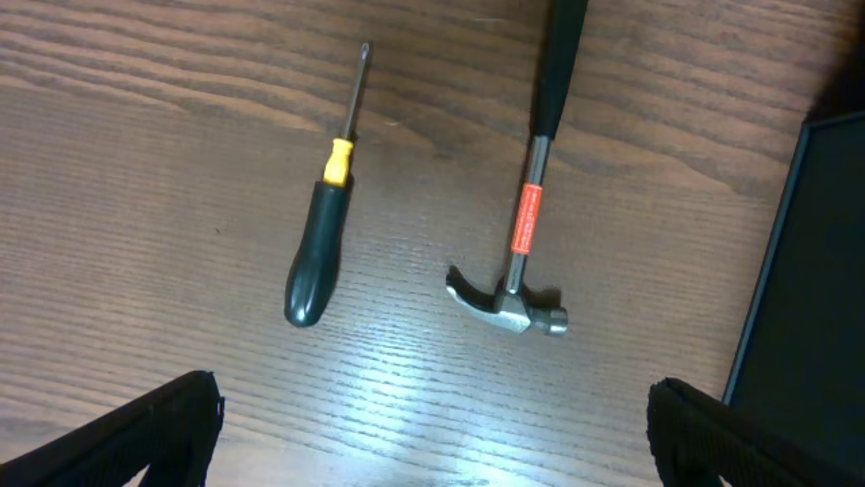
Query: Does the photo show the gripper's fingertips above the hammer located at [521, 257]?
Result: no
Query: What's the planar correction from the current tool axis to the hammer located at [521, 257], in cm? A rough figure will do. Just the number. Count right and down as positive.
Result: (4, 3)
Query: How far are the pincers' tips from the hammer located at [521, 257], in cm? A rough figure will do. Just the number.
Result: 14
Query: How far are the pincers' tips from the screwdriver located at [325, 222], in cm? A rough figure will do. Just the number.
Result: 15
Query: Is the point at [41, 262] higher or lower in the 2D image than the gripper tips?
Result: higher
